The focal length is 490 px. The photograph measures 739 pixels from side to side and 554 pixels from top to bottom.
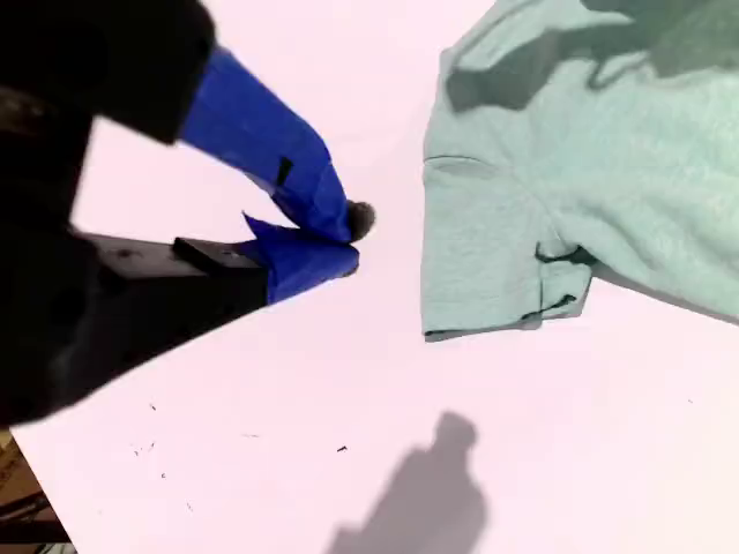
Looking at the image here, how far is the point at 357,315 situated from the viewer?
215 millimetres

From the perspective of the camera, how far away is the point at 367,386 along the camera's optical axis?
20.4 cm

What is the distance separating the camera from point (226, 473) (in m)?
0.23

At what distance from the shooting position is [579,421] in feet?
0.52

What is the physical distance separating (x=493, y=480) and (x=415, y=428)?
0.03 meters

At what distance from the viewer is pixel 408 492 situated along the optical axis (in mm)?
182

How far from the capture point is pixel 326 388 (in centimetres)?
21.5

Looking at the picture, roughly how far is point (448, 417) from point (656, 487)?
0.217 ft

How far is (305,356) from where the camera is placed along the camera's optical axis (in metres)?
0.23

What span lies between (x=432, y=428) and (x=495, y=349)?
41 millimetres

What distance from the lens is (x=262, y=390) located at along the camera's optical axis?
0.766ft

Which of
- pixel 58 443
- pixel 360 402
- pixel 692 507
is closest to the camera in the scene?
pixel 692 507

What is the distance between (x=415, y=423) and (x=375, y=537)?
0.152ft

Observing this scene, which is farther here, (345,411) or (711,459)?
(345,411)

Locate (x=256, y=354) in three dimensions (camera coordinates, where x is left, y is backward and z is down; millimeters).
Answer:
(67, -241, 47)

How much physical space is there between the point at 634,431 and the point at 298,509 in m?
0.14

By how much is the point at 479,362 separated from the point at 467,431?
0.03 metres

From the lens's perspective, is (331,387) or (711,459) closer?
(711,459)

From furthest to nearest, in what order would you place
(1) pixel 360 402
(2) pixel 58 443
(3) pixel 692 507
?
(2) pixel 58 443 > (1) pixel 360 402 > (3) pixel 692 507

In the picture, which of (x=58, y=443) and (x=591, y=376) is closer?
(x=591, y=376)

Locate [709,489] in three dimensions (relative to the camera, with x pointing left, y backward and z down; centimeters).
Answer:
(-8.3, -13.6, 6.5)

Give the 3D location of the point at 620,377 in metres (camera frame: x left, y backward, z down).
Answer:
(-0.069, -0.153, 0.037)

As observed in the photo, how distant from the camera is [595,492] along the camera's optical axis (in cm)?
15.0
